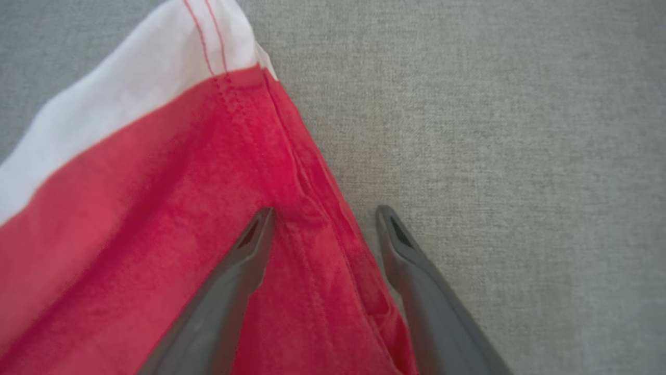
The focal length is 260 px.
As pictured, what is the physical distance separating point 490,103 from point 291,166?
0.090 meters

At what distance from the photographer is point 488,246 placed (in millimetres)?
101

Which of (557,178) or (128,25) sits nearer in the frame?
(557,178)

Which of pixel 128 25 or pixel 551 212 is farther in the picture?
pixel 128 25

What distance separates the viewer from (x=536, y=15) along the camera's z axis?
114mm

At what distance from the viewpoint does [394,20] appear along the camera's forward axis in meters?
0.116

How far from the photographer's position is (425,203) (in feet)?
0.341

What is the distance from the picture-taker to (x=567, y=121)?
10.6 cm

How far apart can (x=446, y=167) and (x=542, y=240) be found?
4.8 centimetres

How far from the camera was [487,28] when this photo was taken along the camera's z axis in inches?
4.48

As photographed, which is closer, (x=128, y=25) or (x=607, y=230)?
(x=607, y=230)

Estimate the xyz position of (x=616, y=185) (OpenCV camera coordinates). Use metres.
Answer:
(0.120, -0.010, 0.102)

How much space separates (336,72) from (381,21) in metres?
0.034

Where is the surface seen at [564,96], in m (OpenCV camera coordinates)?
(0.101, -0.049, 0.107)

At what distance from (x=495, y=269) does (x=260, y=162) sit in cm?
10.7

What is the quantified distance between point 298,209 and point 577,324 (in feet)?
0.401

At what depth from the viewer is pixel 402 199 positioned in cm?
10.5

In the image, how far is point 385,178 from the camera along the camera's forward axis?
106 mm

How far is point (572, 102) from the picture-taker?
4.20 inches

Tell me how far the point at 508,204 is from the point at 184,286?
0.459 ft

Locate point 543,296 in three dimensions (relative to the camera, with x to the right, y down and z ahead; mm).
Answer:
(84, 35, 98)
